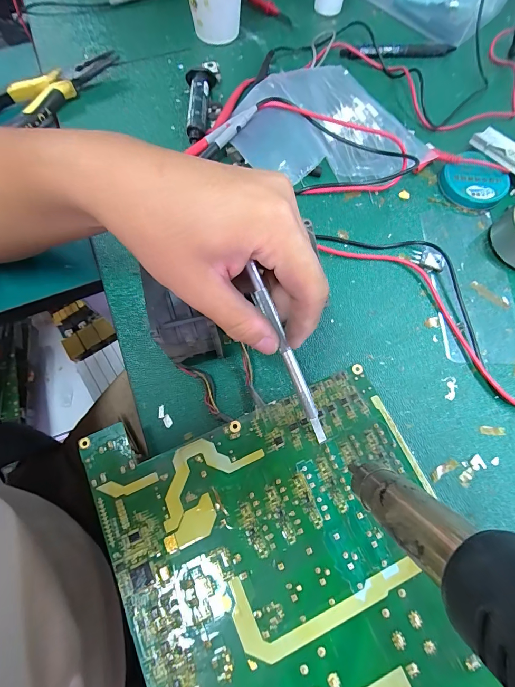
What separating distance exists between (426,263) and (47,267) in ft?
1.135

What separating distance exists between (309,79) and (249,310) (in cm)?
34.1

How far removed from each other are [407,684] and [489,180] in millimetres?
404

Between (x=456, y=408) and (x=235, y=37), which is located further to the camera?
(x=235, y=37)

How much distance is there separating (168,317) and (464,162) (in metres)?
0.332

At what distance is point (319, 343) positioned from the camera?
0.914 feet

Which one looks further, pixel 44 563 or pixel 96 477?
pixel 44 563

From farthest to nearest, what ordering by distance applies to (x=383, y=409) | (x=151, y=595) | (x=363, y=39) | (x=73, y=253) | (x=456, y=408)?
(x=363, y=39) > (x=73, y=253) > (x=456, y=408) > (x=383, y=409) > (x=151, y=595)

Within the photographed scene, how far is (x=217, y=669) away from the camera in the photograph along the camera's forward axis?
0.588 ft

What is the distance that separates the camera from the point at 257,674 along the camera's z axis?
0.179 metres

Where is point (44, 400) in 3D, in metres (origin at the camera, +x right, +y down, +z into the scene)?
(-0.542, 0.144, 0.828)

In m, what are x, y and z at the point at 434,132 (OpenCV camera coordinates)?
(0.192, -0.230, 0.356)

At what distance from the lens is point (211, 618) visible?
0.610 feet

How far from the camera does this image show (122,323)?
0.913 ft

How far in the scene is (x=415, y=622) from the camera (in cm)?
18.7

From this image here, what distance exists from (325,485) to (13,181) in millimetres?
254

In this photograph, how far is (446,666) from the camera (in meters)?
0.179

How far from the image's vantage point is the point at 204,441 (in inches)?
8.52

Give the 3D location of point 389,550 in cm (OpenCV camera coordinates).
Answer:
(8.0, 12.6, 19.9)

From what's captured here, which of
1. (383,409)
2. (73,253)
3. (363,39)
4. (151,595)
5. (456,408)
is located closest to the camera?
(151,595)

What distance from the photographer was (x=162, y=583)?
190mm

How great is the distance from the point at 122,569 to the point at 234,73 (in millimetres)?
487

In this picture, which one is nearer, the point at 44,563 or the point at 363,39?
the point at 44,563
